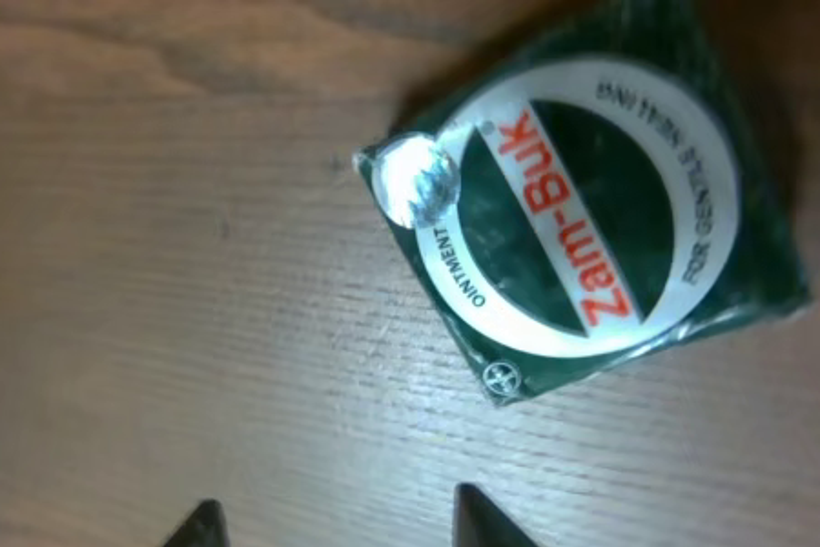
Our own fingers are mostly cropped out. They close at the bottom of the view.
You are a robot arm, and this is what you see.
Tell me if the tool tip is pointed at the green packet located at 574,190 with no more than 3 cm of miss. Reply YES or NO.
NO
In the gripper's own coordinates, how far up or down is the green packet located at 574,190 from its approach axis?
Shift 2.0 in up.
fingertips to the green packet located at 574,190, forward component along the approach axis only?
Around 1.2 in forward.
